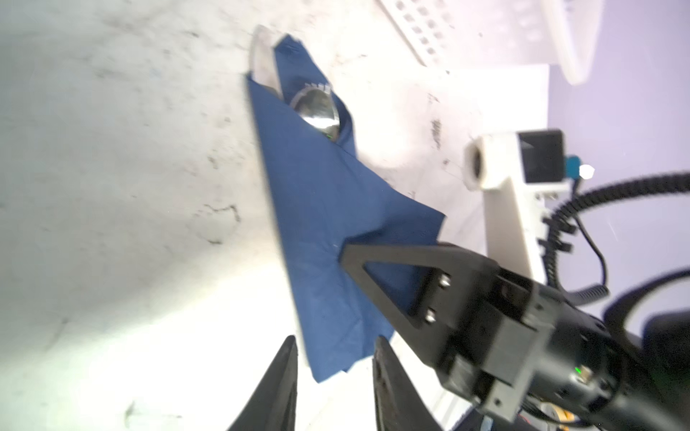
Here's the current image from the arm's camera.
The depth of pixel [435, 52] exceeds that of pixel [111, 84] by 0.092 m.
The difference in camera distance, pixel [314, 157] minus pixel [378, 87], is -0.047 m.
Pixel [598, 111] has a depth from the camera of 0.428 m.
